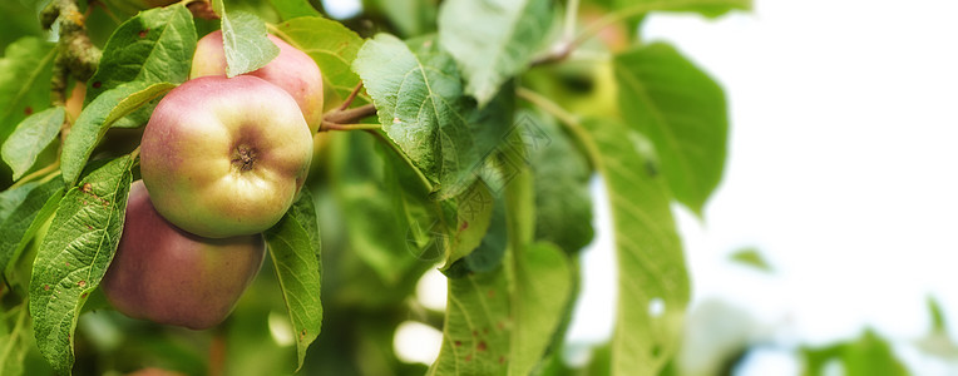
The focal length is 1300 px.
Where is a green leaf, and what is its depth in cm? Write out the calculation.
Position in the image: (299, 270)
Edges: (300, 193), (301, 366)
Size in the image = √((301 − 300)² + (366 − 193)²) = 173 px
Physical size ≈ 7.3 cm
Depth = focal length × physical size / size in the image = 1300 × 7.3 / 173 = 54.9 cm
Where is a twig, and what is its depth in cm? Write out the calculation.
Position in the image: (347, 127)
Edges: (320, 127), (381, 127)
Size in the image = 381 − 320 = 61 px
Physical size ≈ 2.7 cm
Depth = focal length × physical size / size in the image = 1300 × 2.7 / 61 = 57.5 cm
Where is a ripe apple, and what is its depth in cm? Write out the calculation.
Position in the image: (225, 156)
Edges: (147, 186), (305, 124)
Size in the image = √((305 − 147)² + (186 − 124)²) = 170 px
Physical size ≈ 6.7 cm
Depth = focal length × physical size / size in the image = 1300 × 6.7 / 170 = 51.2 cm
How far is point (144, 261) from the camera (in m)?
0.55
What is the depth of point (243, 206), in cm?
51.0
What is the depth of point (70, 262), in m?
0.51
